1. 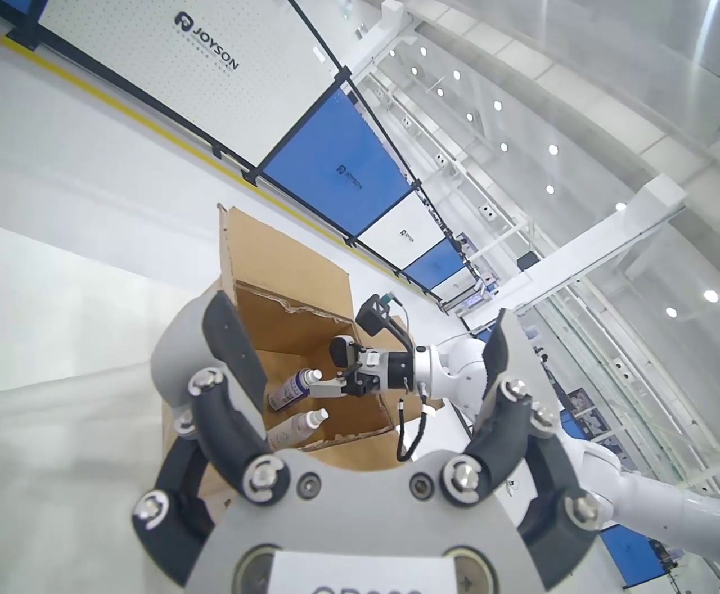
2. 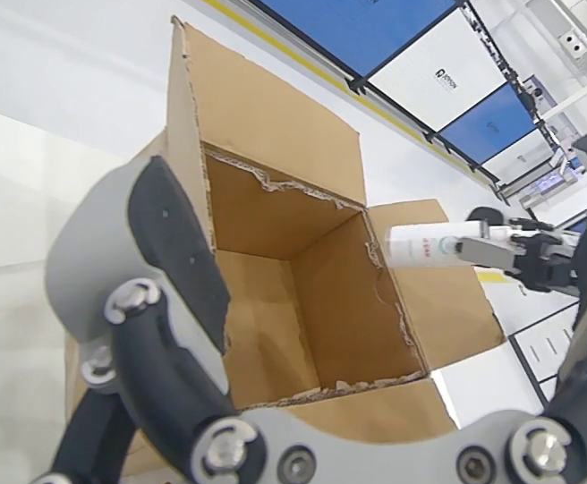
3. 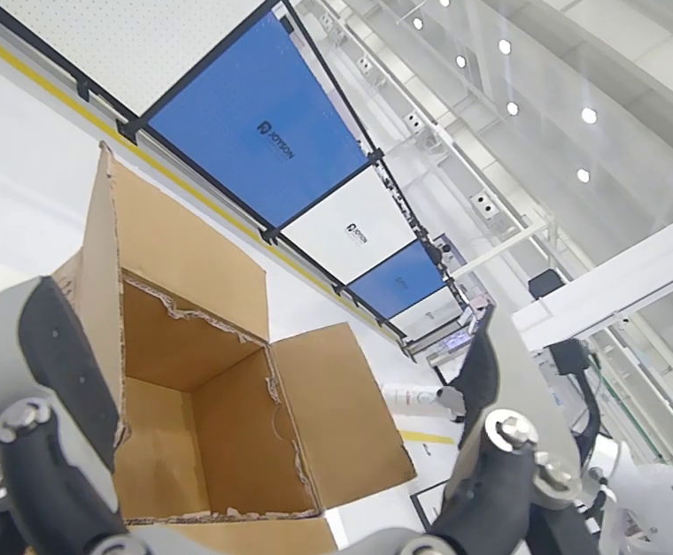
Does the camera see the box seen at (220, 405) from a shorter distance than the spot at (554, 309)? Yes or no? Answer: Yes
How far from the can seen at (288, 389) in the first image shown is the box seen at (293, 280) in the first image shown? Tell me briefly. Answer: It comes to 190 millimetres.
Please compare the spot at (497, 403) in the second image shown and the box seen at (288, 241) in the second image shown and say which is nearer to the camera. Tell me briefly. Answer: It's the box seen at (288, 241) in the second image shown.
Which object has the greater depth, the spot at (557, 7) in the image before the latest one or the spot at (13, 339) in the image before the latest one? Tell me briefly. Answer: That would be the spot at (557, 7) in the image before the latest one.
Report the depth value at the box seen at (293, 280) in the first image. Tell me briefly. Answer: Roughly 478 millimetres from the viewpoint.
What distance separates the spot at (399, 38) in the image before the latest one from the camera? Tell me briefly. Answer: 2831 millimetres from the camera.
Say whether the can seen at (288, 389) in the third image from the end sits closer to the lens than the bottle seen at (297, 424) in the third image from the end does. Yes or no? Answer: No
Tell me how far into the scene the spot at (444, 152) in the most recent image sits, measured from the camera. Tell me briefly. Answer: That's 6725 millimetres.
